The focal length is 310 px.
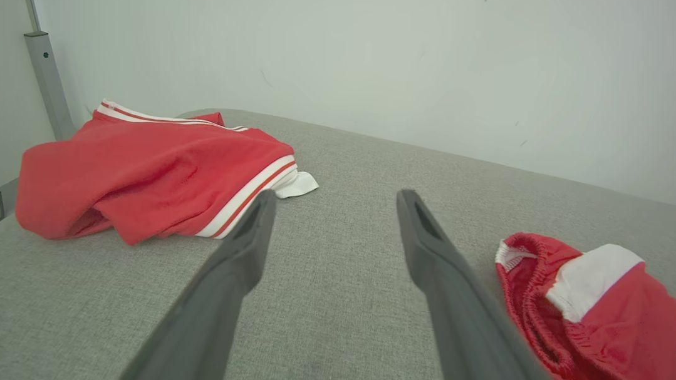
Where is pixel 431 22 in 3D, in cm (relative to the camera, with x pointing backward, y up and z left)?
(-52.9, 30.2, -16.7)

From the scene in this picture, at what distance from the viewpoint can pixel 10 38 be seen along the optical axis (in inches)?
20.75

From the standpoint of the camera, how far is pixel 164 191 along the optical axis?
23.9 centimetres

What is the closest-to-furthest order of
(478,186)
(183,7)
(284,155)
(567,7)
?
(284,155), (478,186), (567,7), (183,7)

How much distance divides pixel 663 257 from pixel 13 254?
60.6cm

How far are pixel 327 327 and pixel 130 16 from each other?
71.4 centimetres

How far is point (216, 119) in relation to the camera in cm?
37.0

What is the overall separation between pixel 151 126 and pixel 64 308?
167mm

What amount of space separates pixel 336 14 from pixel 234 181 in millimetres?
435

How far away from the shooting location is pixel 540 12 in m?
0.504

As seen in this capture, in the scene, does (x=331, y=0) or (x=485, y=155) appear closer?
(x=331, y=0)

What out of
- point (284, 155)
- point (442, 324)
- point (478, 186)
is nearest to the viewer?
point (442, 324)

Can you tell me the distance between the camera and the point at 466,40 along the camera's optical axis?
21.21 inches

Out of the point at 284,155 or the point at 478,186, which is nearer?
the point at 284,155

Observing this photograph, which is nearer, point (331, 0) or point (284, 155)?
point (284, 155)

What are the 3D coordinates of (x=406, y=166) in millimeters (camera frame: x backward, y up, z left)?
(-394, 30, -86)

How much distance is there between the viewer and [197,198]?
9.51 inches

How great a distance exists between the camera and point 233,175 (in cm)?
26.0

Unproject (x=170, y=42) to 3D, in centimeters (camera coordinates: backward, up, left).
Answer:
(-59.7, 30.5, 34.7)

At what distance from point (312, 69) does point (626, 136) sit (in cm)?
64.4

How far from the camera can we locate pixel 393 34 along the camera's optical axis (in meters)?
0.546

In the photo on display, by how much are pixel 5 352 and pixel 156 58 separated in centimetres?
61.7

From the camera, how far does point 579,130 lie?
0.601 m
